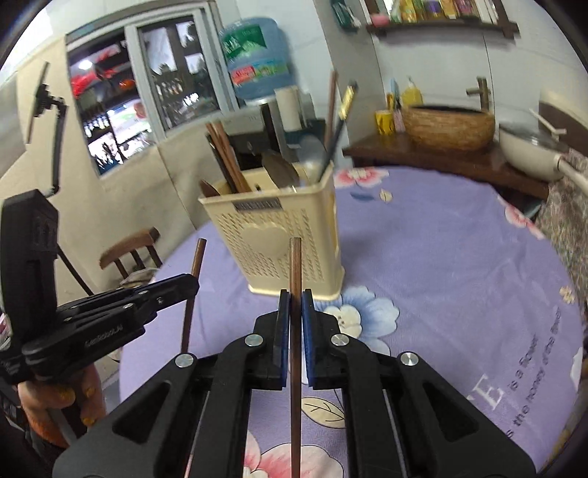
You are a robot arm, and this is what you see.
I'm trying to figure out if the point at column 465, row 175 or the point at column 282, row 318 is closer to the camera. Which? the point at column 282, row 318
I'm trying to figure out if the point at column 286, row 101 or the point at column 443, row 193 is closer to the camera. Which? the point at column 443, row 193
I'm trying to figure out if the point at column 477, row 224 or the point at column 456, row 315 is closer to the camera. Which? the point at column 456, row 315
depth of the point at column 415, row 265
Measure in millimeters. 281mm
